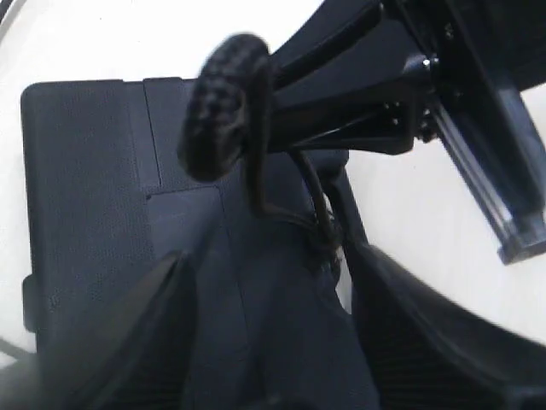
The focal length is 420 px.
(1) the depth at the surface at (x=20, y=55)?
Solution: 0.315 m
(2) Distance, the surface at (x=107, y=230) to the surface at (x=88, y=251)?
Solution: 0.015 m
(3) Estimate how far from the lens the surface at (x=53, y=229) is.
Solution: 0.232 m
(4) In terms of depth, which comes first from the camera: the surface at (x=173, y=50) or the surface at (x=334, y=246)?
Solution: the surface at (x=334, y=246)
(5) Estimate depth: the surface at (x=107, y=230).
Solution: 0.240 m
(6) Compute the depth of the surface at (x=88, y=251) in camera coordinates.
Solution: 0.234 m
